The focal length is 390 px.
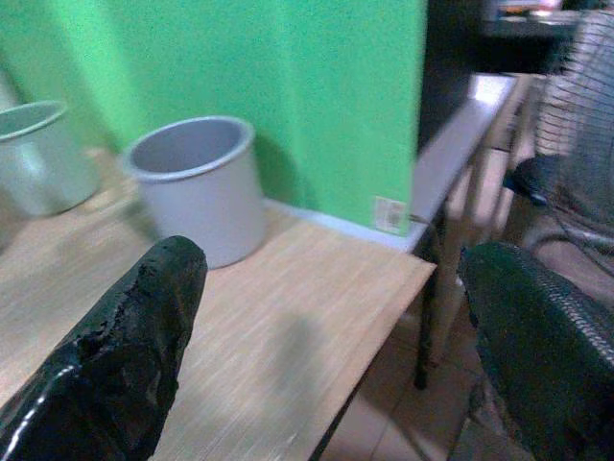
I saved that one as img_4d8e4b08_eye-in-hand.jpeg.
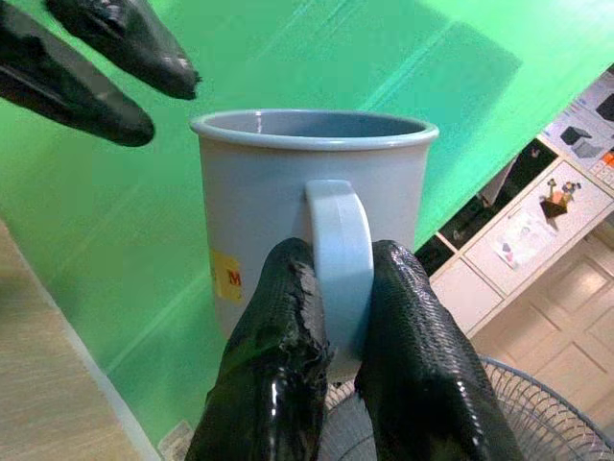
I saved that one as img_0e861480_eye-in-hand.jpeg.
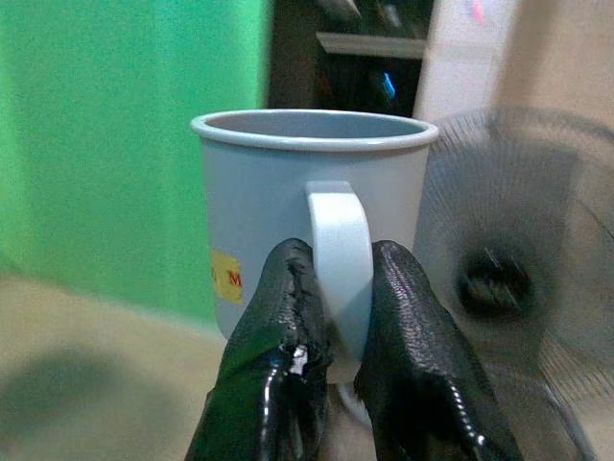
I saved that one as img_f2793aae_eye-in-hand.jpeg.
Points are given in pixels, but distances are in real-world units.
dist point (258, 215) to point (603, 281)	0.513 meters
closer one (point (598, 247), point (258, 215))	point (258, 215)
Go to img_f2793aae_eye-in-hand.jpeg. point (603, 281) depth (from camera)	0.459 meters
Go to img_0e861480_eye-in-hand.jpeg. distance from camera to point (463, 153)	0.218 meters
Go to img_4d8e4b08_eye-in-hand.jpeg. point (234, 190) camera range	0.236 meters
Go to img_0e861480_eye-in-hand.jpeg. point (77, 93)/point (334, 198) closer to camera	point (334, 198)
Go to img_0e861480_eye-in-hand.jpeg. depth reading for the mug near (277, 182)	0.101 meters
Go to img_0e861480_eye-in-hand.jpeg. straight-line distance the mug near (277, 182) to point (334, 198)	0.019 meters
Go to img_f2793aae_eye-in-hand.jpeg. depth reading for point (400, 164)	0.109 meters
